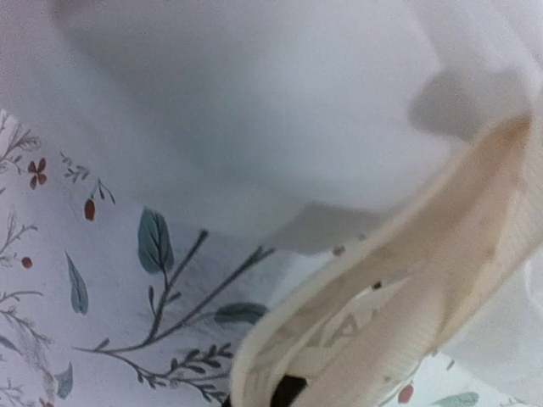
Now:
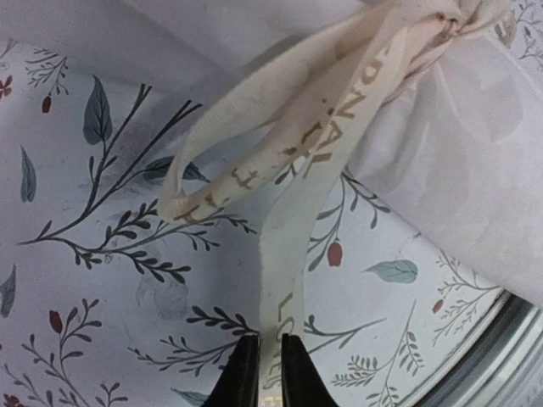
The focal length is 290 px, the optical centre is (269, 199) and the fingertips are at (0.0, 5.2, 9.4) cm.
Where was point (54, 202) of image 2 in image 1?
[111, 322]
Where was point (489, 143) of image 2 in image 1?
out of view
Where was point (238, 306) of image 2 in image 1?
out of view
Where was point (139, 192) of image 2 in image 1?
[208, 334]
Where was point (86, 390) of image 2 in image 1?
out of view
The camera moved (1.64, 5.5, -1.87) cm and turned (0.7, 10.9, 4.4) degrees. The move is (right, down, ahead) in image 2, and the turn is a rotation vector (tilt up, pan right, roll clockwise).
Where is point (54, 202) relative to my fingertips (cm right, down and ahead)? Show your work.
Same point in image 1: (111, 322)
Lens distortion: too large to triangulate
Estimated depth ≈ 10.2 cm
Right of the camera ≈ -9.3 cm
Down from the camera ≈ 0.1 cm
Offset = (right, down, depth) - fingertips = (-9.3, 0.1, 10.2) - (0.0, 5.2, 9.4) = (-9.3, -5.1, 0.8) cm
Between the fingers? no
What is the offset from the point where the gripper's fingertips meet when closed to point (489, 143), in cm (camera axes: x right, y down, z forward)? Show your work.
Same point in image 1: out of view, so can't triangulate
Estimated depth ≈ 7.6 cm
Right of the camera ≈ 7.4 cm
Down from the camera ≈ -1.9 cm
Offset = (right, down, depth) - fingertips = (7.4, -1.9, 7.6) - (0.0, 5.2, 9.4) = (7.4, -7.1, -1.8) cm
Between the fingers? no
